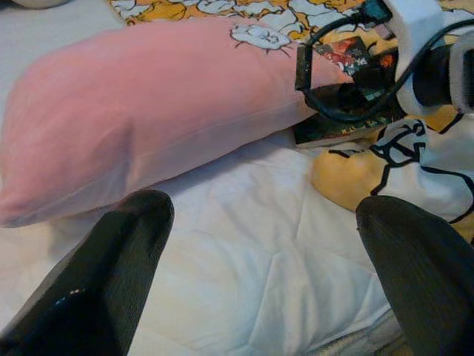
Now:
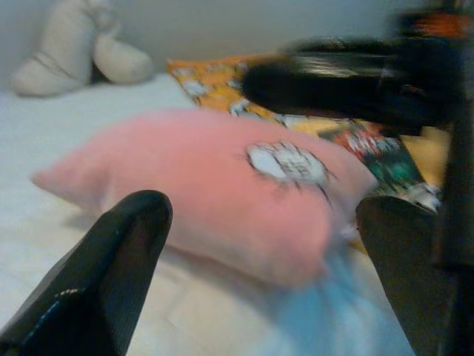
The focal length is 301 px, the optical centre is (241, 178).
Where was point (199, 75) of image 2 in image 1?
out of view
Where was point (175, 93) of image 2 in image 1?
[105, 16]
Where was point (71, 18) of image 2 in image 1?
out of view
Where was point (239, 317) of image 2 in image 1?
[202, 294]
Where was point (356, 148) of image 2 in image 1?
hidden
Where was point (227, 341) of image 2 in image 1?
[190, 323]
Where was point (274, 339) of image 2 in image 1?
[242, 310]
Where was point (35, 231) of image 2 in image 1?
out of view
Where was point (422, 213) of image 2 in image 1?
on the gripper
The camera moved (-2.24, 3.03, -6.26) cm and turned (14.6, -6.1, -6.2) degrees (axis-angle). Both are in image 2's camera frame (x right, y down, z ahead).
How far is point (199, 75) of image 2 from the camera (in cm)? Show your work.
Match in image 1: out of view, so can't triangulate
Estimated depth ≈ 116.7 cm
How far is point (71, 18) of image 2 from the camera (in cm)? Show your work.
Match in image 1: out of view, so can't triangulate
Estimated depth ≈ 99.3 cm
